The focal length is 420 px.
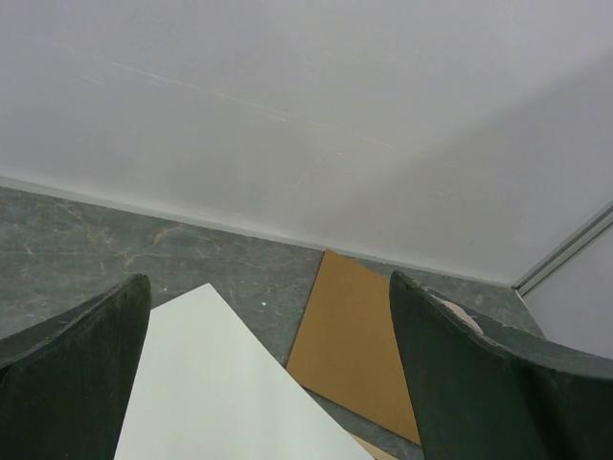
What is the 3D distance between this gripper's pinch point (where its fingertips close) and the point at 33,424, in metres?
0.087

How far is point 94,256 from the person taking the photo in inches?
23.48

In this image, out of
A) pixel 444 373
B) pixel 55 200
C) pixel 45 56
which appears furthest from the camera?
pixel 55 200

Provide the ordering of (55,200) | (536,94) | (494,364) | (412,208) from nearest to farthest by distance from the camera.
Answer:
(494,364)
(55,200)
(536,94)
(412,208)

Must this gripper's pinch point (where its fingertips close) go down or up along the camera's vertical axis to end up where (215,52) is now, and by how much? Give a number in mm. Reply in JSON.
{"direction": "up", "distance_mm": 265}

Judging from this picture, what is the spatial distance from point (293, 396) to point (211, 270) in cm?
23.6

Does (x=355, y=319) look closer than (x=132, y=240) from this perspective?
No

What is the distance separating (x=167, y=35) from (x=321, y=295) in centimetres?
46.8

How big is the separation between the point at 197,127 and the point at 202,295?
0.260 metres

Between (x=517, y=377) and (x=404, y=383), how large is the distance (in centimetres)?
64.0

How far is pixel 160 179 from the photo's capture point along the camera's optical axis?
689 millimetres

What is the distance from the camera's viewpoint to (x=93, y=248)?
0.605 metres

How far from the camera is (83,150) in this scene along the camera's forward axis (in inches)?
24.85

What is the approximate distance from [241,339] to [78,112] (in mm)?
415

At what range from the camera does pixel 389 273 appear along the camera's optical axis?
0.856 meters

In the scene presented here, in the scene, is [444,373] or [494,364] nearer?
[494,364]

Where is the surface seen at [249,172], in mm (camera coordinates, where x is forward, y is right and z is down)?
(706, -99, -98)

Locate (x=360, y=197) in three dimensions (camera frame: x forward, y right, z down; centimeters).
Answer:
(78.0, 9.8, -5.9)

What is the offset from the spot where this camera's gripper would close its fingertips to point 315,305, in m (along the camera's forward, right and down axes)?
(0.558, 0.028, 0.109)

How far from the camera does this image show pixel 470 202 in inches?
32.59

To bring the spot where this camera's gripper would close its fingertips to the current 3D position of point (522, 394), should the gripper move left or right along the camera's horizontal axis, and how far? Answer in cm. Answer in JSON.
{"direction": "right", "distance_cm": 5.1}

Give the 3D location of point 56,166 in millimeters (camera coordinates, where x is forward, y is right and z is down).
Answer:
(641, -408, -104)

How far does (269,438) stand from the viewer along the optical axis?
0.513m

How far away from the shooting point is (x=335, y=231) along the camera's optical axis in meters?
0.827

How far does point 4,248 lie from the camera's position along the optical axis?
21.41 inches

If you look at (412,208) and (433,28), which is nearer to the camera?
(433,28)

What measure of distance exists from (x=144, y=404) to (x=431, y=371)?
1.512 feet
